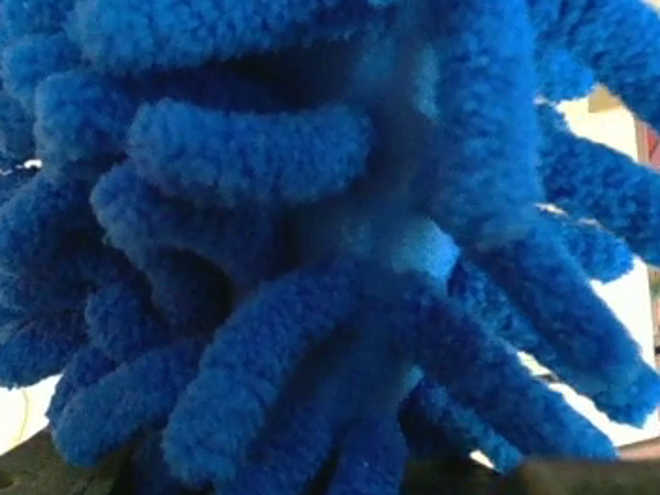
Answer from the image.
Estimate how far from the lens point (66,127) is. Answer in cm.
roughly 7.8 centimetres
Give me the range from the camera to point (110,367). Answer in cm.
roughly 9.5 centimetres
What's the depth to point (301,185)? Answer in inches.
roughly 3.0 inches
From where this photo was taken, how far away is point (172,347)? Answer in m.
roughly 0.087 metres
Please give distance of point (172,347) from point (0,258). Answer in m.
roughly 0.025 metres
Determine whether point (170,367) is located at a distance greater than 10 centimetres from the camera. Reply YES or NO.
NO
